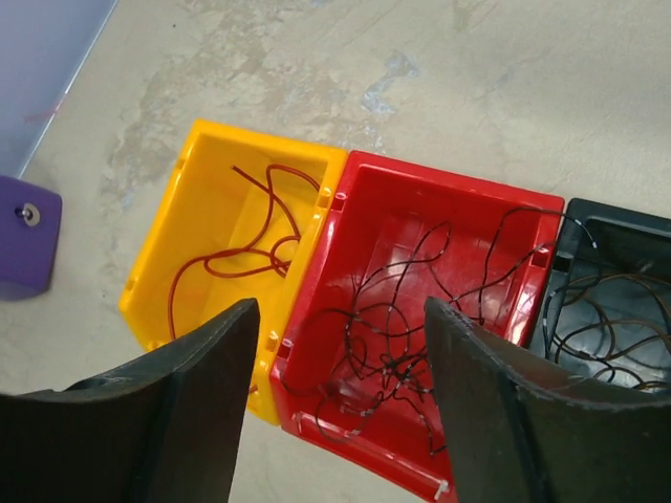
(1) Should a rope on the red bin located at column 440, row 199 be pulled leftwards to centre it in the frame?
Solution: yes
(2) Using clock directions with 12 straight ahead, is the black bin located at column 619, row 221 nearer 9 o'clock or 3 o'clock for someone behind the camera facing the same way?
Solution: 3 o'clock
